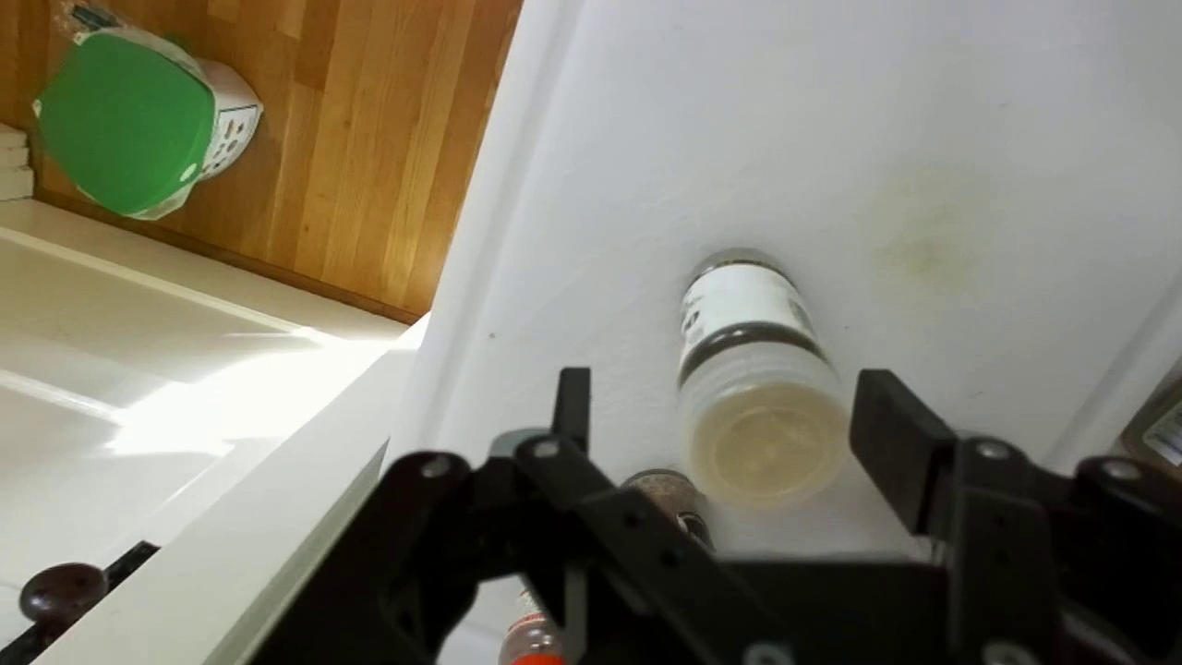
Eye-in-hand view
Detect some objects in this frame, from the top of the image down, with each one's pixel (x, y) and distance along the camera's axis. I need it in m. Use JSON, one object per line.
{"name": "green trash can", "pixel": [133, 120], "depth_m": 1.059}
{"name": "white cabinet", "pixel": [142, 380], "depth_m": 0.947}
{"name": "spice jar", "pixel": [764, 416], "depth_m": 0.171}

